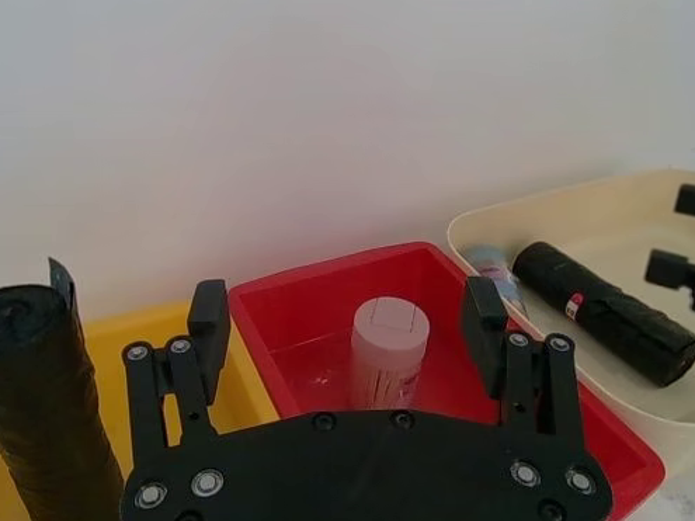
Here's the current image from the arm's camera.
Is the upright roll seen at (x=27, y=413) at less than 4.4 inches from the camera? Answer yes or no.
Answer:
No.
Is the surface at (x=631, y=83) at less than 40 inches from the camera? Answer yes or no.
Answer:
Yes.
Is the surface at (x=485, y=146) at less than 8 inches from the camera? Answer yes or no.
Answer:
No.
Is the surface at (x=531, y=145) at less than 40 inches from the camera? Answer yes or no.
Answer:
Yes.
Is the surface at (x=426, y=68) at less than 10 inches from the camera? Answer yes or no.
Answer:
No.
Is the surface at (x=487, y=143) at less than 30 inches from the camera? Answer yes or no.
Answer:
Yes.
